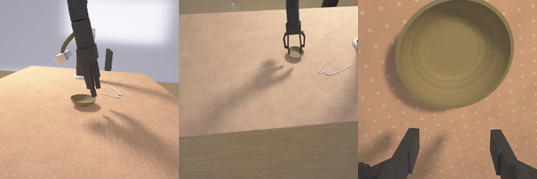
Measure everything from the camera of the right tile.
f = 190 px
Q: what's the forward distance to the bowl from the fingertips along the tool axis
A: Along where the gripper points, the separation between its tips and the bowl is 43 millimetres.
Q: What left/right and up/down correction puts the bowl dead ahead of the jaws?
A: Getting the TCP in line with the bowl takes 0 millimetres to the left and 60 millimetres up.
